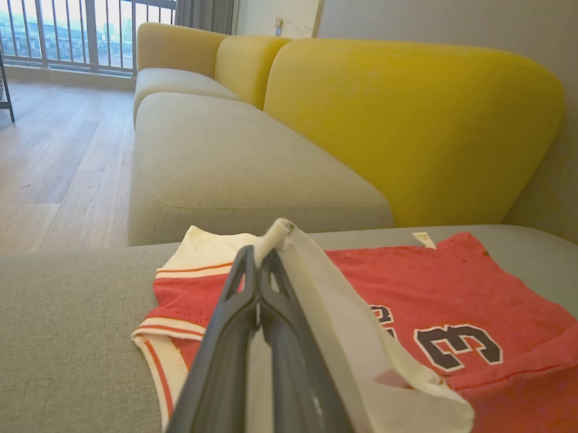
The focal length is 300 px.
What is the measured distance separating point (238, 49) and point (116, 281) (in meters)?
1.965

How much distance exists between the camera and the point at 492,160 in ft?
2.193

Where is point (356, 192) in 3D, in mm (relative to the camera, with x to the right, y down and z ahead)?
(147, -53, 671)

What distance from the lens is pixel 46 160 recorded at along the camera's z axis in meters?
1.229

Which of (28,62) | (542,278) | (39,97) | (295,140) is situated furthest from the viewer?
(28,62)

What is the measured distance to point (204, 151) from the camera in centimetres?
65.4

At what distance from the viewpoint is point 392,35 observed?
3.795ft

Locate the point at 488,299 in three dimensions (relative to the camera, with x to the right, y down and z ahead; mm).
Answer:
(211, 89, 326)

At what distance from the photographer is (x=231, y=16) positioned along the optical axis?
3021 mm

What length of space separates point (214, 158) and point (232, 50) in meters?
1.703

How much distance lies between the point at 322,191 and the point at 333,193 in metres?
0.029

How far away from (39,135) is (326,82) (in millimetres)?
1565

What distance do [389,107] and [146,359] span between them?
0.774 m

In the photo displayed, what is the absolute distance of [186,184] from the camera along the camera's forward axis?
517 mm

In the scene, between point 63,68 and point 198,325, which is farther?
point 63,68

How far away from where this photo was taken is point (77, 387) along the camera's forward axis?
16.3 centimetres

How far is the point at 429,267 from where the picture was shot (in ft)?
1.205

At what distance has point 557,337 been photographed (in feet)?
0.957

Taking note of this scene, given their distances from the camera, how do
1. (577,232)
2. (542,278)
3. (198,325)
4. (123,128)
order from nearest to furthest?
(198,325) < (542,278) < (577,232) < (123,128)

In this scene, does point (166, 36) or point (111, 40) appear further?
point (111, 40)

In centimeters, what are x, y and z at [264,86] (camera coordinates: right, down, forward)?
(-13.2, -67.6, 154.2)

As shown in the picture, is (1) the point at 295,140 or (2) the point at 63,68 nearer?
(1) the point at 295,140

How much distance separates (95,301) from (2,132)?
1.885 m
